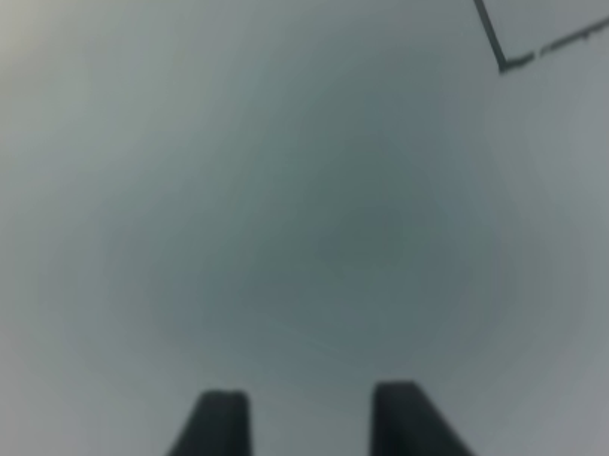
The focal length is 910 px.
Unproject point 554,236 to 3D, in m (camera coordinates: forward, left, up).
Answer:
(0.289, -0.078, -0.002)

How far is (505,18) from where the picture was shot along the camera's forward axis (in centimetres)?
26.5

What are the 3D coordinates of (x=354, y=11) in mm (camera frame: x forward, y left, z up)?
(254, -14, 61)

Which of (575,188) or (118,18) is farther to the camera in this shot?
(575,188)

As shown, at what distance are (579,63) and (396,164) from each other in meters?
0.063

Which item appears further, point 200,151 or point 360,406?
point 360,406

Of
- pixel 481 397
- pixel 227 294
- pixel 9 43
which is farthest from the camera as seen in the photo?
pixel 481 397

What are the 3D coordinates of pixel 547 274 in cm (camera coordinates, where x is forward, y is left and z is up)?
(29.2, -7.7, -1.5)

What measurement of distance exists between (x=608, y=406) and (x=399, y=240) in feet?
0.321

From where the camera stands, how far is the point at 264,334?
0.906ft

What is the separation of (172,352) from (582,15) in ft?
0.513

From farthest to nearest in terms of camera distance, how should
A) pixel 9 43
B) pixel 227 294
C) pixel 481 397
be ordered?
pixel 481 397 → pixel 227 294 → pixel 9 43

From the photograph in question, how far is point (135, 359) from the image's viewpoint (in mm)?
269

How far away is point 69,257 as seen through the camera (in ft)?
0.838

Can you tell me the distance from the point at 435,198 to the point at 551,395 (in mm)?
82

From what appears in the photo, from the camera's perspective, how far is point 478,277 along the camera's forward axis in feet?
0.942

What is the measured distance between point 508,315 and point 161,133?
0.125 metres

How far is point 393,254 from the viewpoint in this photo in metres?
0.278

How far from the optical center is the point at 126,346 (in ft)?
0.876

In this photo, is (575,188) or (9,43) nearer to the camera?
(9,43)

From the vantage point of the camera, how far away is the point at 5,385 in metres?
0.262

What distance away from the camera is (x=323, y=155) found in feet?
0.866
